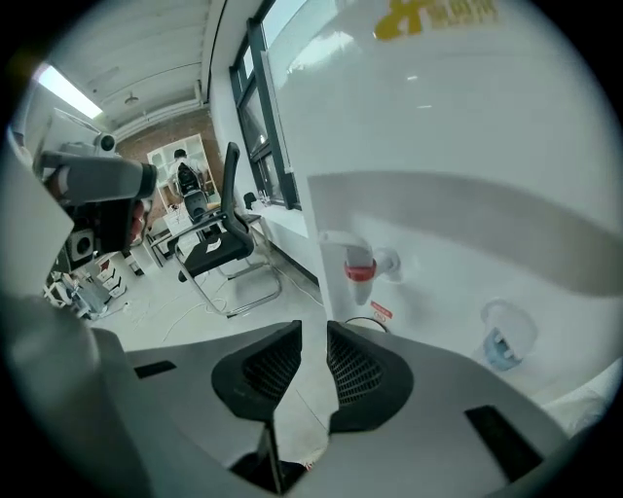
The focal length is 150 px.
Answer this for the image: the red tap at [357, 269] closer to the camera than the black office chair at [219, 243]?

Yes

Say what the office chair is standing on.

The office chair is standing on the pale floor.

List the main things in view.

Chair, windows, white panel with taps, gripper jaws, ceiling light

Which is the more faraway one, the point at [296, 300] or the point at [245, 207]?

Looks like the point at [245, 207].

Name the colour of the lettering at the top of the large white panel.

Yellow

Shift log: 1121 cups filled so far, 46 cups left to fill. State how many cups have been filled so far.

So far, 1121 cups have been filled.

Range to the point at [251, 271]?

Approximately 1.36 meters.

